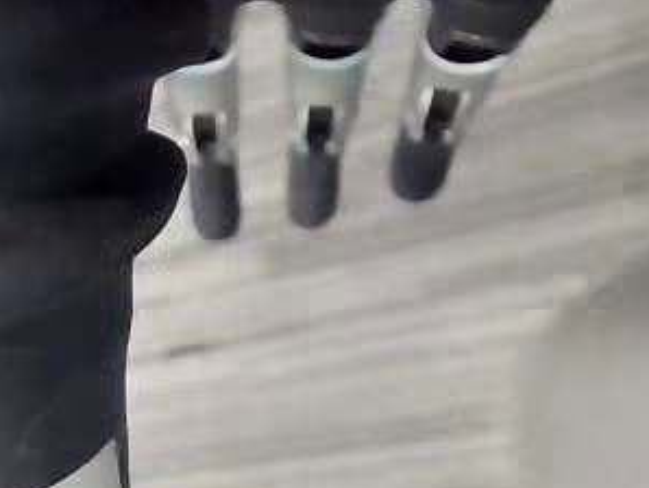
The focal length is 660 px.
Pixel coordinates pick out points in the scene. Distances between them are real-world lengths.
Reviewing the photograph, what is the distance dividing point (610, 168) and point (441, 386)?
0.21m

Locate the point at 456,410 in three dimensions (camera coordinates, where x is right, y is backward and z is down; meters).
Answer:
(0.105, -0.526, 0.134)

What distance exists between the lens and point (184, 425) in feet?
1.94

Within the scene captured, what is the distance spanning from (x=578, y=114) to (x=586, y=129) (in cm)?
1.4

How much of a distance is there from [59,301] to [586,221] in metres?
0.53

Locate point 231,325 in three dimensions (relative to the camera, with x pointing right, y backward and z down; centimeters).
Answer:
(-8.6, -59.5, 7.5)

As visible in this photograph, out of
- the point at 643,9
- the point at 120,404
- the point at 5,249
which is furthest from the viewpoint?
the point at 643,9

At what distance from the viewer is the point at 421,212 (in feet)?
1.85

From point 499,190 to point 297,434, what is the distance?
266 mm

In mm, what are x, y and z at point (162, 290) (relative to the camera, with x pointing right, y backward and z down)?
(-157, -623, 45)

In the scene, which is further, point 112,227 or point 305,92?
point 305,92

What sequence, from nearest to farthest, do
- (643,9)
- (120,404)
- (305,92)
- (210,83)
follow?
1. (120,404)
2. (210,83)
3. (305,92)
4. (643,9)

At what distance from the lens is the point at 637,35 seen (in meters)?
0.55

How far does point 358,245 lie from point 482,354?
138mm

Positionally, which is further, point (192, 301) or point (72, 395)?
point (192, 301)

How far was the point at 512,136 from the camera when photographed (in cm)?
55.6

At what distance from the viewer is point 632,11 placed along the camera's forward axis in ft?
1.81

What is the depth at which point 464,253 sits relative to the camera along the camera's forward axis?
54.8 cm

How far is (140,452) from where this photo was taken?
1.966 feet

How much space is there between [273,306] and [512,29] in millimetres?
469

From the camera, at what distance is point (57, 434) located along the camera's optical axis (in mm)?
53

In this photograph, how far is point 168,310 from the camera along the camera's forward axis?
617 mm
